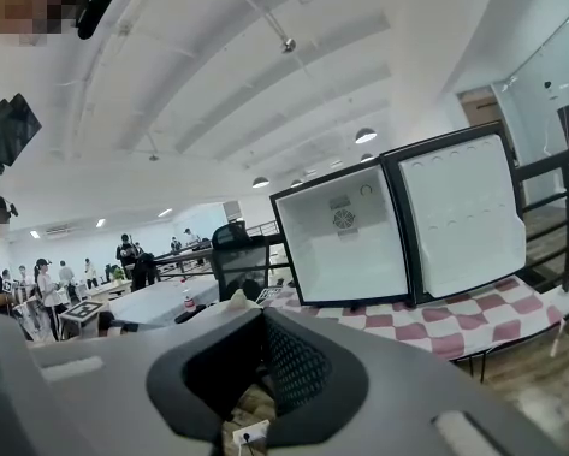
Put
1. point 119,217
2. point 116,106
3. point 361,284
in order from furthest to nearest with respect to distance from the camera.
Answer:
point 119,217
point 116,106
point 361,284

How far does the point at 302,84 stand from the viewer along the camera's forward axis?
3359 millimetres

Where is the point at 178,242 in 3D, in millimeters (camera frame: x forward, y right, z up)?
(4788, -3098, -445)

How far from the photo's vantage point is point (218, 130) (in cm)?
407.2

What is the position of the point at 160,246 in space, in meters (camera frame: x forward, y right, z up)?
(4.636, -3.649, -0.563)

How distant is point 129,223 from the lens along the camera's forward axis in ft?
14.519

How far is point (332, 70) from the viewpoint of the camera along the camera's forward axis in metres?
3.076

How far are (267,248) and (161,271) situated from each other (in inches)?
87.65

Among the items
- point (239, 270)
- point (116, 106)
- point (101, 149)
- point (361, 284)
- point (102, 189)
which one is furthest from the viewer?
point (102, 189)

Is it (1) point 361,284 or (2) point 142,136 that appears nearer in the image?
(1) point 361,284

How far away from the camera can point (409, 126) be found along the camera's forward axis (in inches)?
185.08

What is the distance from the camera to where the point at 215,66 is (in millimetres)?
2323

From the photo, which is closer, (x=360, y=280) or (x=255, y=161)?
(x=360, y=280)

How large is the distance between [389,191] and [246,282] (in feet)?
3.446

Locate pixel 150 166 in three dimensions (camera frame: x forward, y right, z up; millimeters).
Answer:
(4002, -3601, 1676)

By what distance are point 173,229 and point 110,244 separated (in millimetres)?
2104

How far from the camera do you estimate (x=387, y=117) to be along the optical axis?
4.780m

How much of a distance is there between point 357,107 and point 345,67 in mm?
1465

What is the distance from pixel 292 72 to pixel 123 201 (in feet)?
17.523

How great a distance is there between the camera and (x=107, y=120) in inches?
84.94

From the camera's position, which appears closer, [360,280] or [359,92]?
[360,280]

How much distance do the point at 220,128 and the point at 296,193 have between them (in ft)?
14.476

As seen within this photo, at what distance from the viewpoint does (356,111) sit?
14.634ft
